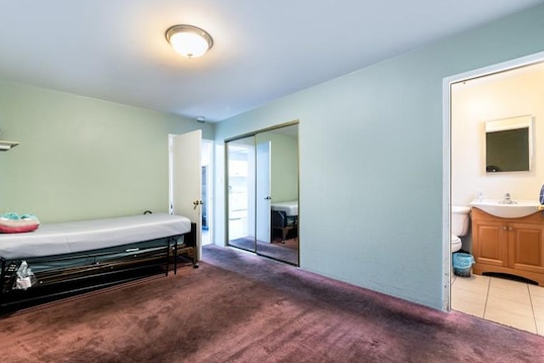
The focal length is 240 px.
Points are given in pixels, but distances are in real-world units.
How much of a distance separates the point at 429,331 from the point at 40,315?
349 centimetres

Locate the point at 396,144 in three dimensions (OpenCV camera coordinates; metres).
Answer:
(1.31, -0.40, 2.64)

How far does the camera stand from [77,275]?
2.69 meters

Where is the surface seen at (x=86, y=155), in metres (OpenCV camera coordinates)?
(-2.82, -0.40, 3.59)

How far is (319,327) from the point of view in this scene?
2.12 m

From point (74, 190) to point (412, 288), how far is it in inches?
178

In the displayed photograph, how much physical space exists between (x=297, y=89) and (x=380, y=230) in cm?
215

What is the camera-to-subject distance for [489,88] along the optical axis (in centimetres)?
358

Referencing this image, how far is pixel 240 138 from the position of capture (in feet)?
15.4

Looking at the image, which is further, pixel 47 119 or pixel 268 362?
pixel 47 119

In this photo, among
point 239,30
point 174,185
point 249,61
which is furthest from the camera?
point 174,185

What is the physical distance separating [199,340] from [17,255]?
2.04 m

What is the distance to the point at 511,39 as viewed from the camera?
6.68 ft

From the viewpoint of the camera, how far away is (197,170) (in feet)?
12.9

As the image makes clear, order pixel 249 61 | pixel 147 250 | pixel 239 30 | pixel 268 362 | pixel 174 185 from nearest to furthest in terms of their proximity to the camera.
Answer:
pixel 268 362 → pixel 239 30 → pixel 249 61 → pixel 147 250 → pixel 174 185

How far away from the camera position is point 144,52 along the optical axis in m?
2.36

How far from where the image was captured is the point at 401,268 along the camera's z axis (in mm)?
2595

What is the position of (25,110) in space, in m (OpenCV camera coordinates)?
(-3.26, -0.94, 3.10)

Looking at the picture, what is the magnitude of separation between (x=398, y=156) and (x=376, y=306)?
1543 mm

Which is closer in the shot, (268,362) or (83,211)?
(268,362)

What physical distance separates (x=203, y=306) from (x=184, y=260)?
5.32 feet

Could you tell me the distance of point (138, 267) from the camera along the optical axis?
3.09 metres

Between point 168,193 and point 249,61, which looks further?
point 168,193
